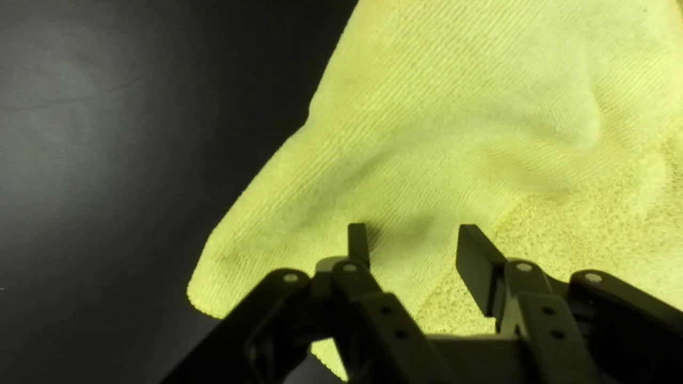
what depth is the cloth near (x=427, y=117) at
Tell me briefly.
Roughly 5.4 inches.
How far is the point at (x=513, y=174) from where the picture was taken? Tell me briefly.
About 6.6 inches from the camera.
Estimate the distance between the camera and the point at (x=610, y=36). Answer in a sentence.
I'd estimate 5.6 inches.
Give me the depth of the point at (x=586, y=301). Tell me briefly.
4.5 inches or so.
What's the camera depth reading for the point at (x=20, y=293)? Tell me briefly.
About 7.7 inches.
What's the distance from my viewpoint to the point at (x=402, y=81)? Tell me briefly.
Estimated at 5.1 inches.
Work out which of the point at (x=560, y=233) and the point at (x=643, y=97) is closer to the camera. Answer in a sentence.
The point at (x=643, y=97) is nearer the lens.
